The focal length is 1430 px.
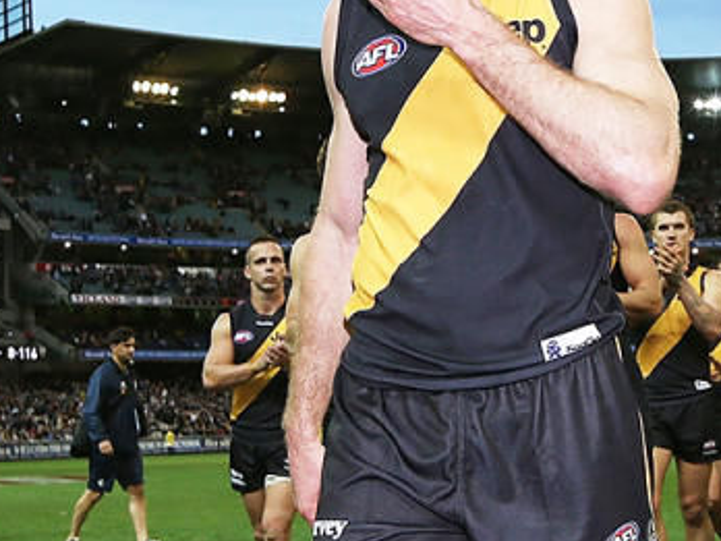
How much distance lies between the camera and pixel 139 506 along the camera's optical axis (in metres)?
15.7

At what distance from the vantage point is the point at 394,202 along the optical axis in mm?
3091

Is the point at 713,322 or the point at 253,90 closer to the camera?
the point at 713,322

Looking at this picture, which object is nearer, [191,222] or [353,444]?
[353,444]

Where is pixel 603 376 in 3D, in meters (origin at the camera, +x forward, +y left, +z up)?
(2.97, -0.51, -0.22)

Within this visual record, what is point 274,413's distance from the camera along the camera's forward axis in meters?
9.83

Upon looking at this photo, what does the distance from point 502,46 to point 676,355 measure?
7494 mm

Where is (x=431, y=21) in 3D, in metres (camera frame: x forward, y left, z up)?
(2.65, -0.13, 0.46)

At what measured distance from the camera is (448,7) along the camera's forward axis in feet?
8.62

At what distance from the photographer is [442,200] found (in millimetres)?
3017

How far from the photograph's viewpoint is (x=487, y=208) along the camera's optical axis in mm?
2981

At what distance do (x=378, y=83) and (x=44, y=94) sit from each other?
66.7 meters

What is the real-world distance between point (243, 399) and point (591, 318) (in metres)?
7.32

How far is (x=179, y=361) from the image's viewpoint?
6498 centimetres

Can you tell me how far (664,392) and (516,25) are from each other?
7.11m

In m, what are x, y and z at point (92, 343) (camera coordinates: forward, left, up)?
(62.78, 11.33, -3.09)

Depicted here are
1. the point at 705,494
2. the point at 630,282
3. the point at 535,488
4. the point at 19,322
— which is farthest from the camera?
the point at 19,322

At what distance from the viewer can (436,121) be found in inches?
119

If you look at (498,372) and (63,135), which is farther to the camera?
(63,135)

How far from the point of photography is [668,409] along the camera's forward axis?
975cm

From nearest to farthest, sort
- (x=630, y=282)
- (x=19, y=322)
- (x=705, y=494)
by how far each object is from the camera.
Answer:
1. (x=630, y=282)
2. (x=705, y=494)
3. (x=19, y=322)

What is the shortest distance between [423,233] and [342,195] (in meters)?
0.41

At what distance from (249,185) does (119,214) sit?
287 inches
